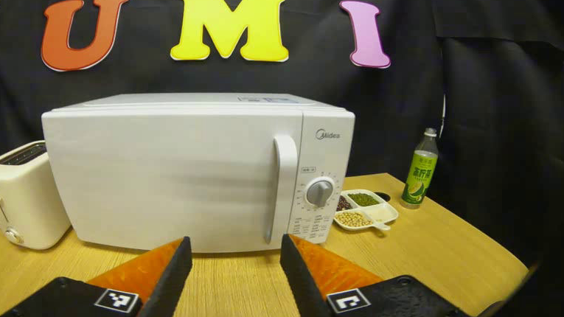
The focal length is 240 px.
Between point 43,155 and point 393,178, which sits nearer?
point 43,155

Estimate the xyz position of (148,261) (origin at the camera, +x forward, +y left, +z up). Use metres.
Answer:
(0.099, 0.067, -0.064)

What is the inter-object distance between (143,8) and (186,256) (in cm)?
68.9

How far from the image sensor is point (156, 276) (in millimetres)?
87

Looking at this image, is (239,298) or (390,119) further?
(390,119)

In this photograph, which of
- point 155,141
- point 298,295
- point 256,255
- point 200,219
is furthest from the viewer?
point 256,255

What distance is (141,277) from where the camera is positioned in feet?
0.271

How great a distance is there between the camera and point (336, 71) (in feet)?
2.099

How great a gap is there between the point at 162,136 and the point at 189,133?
0.094ft

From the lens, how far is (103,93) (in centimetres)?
46.7

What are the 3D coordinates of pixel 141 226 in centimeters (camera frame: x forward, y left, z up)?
(26.2, 18.2, -10.9)

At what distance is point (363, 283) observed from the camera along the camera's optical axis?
8.8 cm

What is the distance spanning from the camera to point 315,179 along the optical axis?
0.294 metres

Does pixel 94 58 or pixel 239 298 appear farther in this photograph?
pixel 94 58

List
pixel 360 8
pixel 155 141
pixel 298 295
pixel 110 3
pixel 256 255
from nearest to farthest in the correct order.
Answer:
pixel 298 295, pixel 155 141, pixel 256 255, pixel 110 3, pixel 360 8

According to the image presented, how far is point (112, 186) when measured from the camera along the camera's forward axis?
0.225 meters

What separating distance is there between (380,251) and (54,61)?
93.5cm

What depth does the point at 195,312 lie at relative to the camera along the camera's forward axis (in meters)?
0.195

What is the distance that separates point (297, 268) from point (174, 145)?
18.7 cm

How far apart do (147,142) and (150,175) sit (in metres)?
0.044

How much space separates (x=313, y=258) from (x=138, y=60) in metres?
0.636

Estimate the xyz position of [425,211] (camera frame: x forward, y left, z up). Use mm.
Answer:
(493, -358, -151)

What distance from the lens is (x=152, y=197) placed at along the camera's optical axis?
24.7 centimetres
